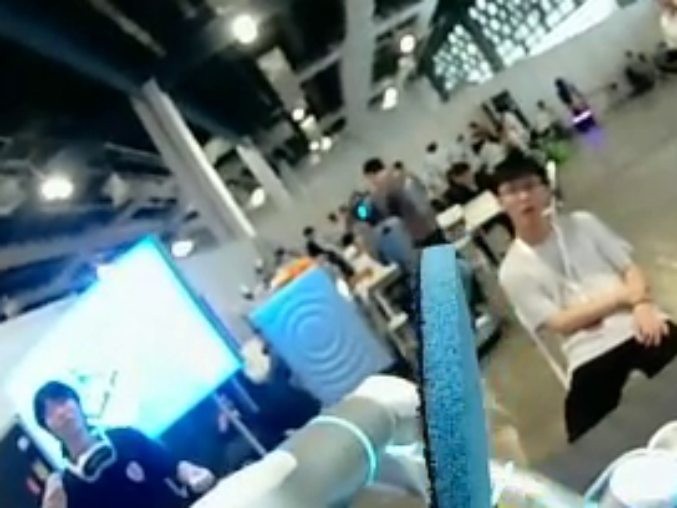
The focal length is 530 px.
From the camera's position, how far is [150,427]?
204.3 cm

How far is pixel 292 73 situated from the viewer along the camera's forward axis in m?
7.438

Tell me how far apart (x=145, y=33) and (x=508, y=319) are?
4863 mm

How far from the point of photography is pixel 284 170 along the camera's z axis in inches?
297.29

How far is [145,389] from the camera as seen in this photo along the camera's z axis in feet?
6.683

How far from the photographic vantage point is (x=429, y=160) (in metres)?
7.447

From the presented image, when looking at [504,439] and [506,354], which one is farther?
[506,354]

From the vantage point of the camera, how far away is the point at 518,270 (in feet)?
6.183

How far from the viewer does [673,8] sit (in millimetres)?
3204

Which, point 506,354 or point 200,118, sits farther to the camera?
point 200,118

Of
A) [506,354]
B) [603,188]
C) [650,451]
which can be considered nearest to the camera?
[650,451]

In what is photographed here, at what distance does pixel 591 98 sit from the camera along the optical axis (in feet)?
22.414

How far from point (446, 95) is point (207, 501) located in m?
7.589

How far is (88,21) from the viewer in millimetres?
4520

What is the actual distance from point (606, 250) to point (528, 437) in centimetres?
114.7

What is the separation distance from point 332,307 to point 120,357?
1.649 metres

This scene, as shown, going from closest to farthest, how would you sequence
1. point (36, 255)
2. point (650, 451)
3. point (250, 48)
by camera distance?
point (650, 451)
point (36, 255)
point (250, 48)

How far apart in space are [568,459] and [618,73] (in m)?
7.431

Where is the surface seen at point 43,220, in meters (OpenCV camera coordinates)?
(-3.814, -0.517, 5.929)

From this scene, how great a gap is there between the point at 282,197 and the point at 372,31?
9.061 ft

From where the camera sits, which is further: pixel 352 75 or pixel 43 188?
pixel 352 75

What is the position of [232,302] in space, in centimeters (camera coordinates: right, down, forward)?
(-125.5, 53.7, 606.6)

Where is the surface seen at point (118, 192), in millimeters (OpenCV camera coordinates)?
(-3082, -880, 6780)
